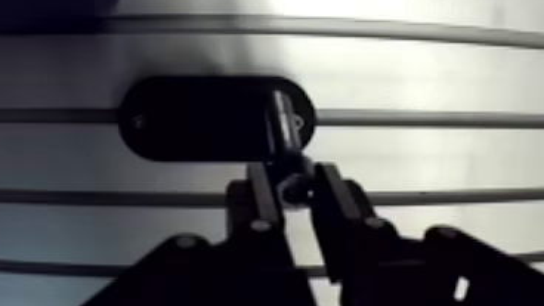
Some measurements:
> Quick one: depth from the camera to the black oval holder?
29.1 cm
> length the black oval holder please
10.4 cm
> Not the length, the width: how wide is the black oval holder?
4.5 cm
